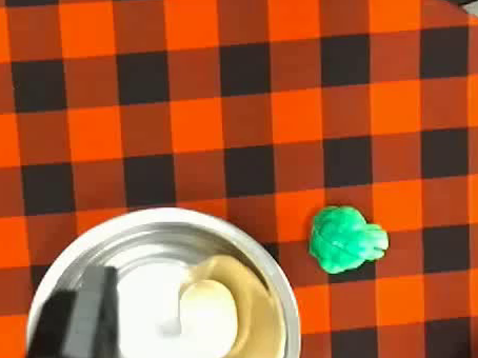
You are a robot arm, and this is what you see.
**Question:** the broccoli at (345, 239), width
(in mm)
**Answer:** 62 mm.

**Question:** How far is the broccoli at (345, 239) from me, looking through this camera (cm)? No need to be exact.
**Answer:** 62 cm.

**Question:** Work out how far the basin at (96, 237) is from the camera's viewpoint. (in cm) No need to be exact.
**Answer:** 57 cm.

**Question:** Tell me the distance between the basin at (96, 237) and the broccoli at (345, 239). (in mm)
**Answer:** 201 mm.

